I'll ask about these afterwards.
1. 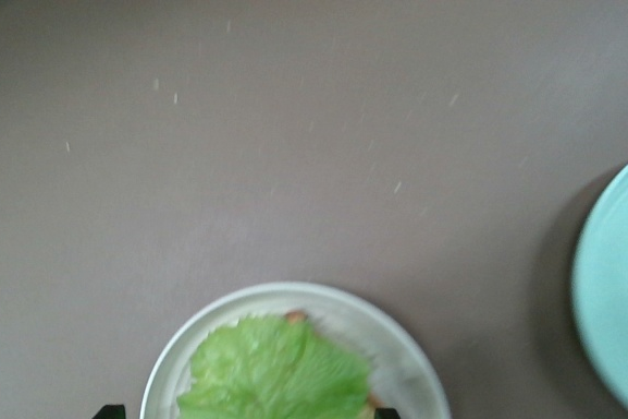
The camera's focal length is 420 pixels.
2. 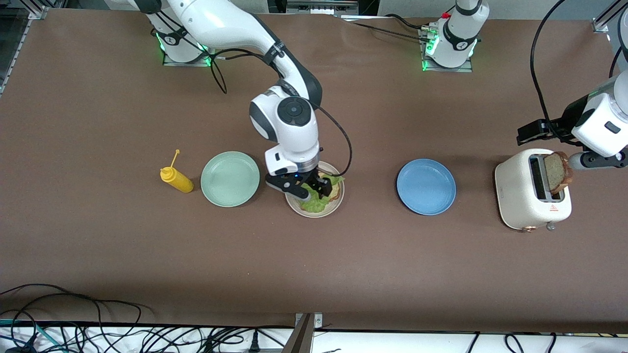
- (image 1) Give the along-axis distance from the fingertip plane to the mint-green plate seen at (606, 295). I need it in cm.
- Looks like 8.9 cm.
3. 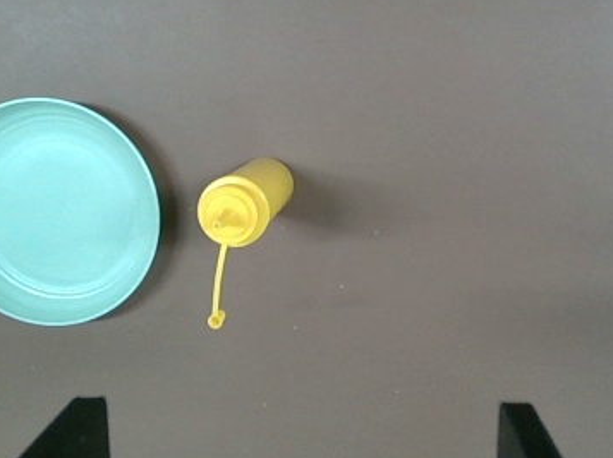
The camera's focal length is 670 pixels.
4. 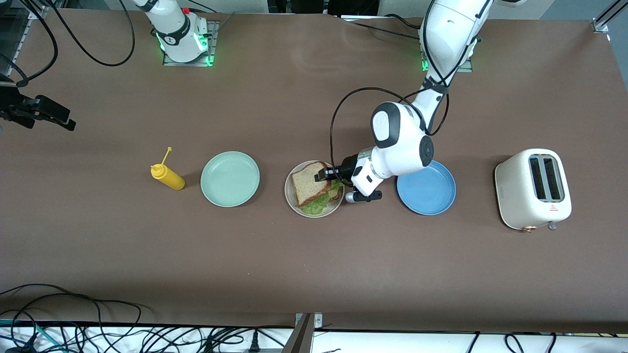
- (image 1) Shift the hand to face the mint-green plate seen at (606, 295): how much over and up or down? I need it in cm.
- Roughly 20.6 cm to the right and 3.0 cm up.
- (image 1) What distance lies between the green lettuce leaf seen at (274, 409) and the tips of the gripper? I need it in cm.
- approx 9.8 cm
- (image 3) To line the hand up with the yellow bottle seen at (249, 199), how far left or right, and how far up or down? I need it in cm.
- Roughly 5.3 cm to the left and 1.2 cm up.
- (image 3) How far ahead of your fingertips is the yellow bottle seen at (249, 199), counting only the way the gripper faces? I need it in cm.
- About 26.8 cm, forward only.
